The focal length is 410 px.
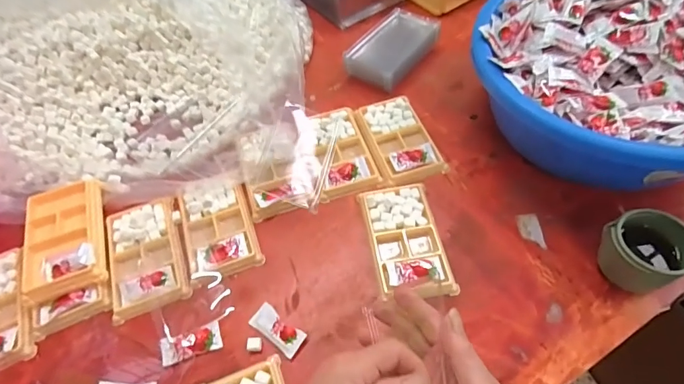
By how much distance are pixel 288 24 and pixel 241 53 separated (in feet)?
0.26

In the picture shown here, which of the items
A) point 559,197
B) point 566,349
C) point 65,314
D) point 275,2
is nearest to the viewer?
point 566,349

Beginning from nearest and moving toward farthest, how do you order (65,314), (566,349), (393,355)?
(393,355)
(566,349)
(65,314)

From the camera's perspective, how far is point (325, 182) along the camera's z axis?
0.50m

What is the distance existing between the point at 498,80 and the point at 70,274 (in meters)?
0.49

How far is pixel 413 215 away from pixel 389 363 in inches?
8.39

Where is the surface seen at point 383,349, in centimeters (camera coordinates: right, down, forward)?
(2.8, 10.6, 27.9)

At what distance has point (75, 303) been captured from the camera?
1.428 feet

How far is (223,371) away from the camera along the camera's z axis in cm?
39.4

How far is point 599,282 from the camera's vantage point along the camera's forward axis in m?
0.41

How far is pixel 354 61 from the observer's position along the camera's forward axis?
0.60 meters

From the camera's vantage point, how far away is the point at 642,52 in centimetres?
43.1

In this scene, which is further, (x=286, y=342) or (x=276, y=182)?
(x=276, y=182)

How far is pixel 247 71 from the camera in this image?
592mm

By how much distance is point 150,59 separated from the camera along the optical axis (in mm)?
622

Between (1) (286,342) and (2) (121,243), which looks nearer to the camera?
(1) (286,342)

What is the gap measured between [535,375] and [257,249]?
11.80 inches

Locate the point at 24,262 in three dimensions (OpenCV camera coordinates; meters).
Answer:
(-0.346, 0.077, 0.451)

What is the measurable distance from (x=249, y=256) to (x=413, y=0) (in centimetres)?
53.3

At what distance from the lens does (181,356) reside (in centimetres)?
39.9

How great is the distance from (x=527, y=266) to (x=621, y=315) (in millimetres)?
90

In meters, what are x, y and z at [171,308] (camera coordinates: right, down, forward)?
(-0.176, 0.120, 0.426)

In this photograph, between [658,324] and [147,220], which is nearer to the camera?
[147,220]
